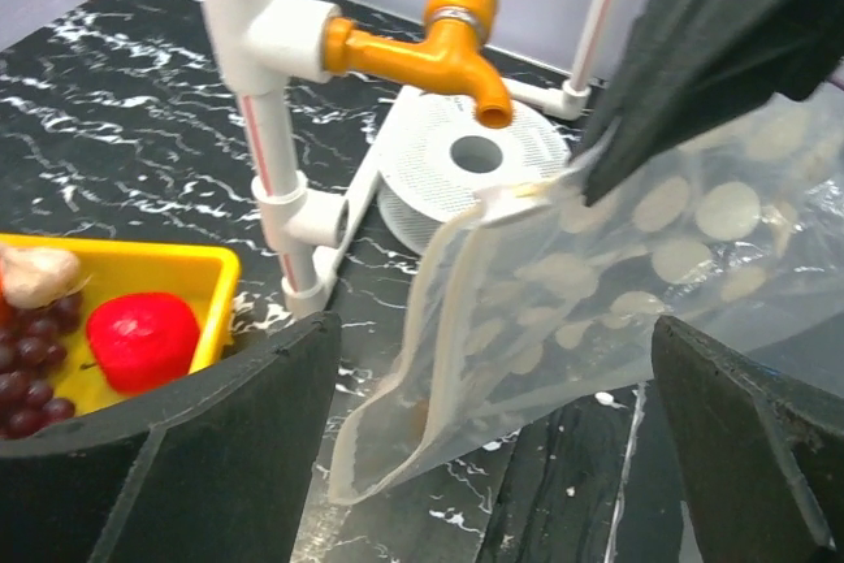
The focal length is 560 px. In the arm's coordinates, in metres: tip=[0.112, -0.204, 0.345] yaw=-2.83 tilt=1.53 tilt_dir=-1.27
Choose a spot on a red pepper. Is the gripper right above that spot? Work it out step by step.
Red pepper: at (142, 325)
Spot straight below the gripper: (473, 381)
Error right in the image ~ -0.213 m
Error up in the image ~ 0.127 m
Image right, in the arm's axes = (cos(yaw), sin(yaw)) = (cos(-2.83), sin(-2.83)) = (-0.952, -0.307)
Image up, in the arm's axes = (-sin(yaw), cos(yaw)) = (0.307, -0.952)
Move = error right * image right + error up * image up = -0.213 * (-0.952, -0.307) + 0.127 * (0.307, -0.952) = (0.242, -0.056) m
New position = tip + move = (0.112, -0.204) + (0.242, -0.056) = (0.354, -0.260) m
Distance to move = sqrt(0.242**2 + (-0.056)**2) = 0.248 m
Lined up (within 0.02 m)? 0.248 >= 0.02, so no
